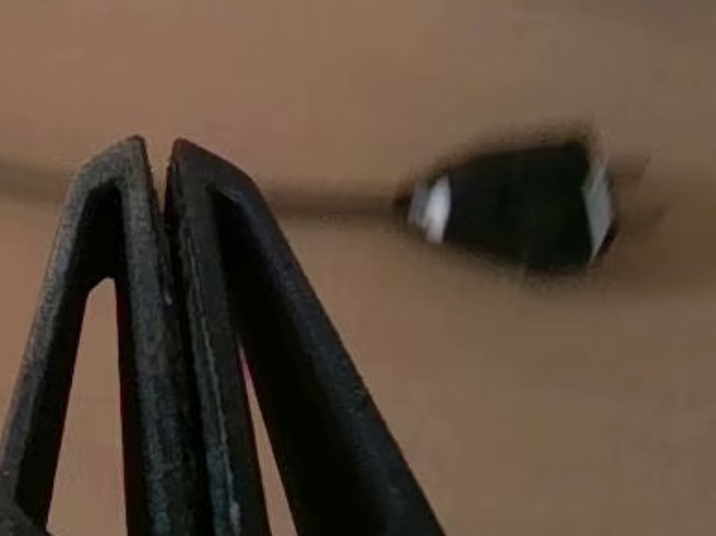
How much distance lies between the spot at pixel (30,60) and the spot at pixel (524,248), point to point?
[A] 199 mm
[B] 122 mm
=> [B]
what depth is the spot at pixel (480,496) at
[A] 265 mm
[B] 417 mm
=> [A]
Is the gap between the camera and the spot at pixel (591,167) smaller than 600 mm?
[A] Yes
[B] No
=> [A]
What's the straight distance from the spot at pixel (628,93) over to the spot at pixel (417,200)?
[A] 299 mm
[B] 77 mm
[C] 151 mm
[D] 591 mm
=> [B]
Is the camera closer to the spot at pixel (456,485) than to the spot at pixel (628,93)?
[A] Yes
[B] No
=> [A]
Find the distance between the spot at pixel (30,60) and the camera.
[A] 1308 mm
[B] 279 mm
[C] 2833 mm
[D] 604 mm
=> [B]
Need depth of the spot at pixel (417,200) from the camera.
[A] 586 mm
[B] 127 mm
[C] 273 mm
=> [C]
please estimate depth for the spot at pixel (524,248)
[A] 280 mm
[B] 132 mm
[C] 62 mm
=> [A]
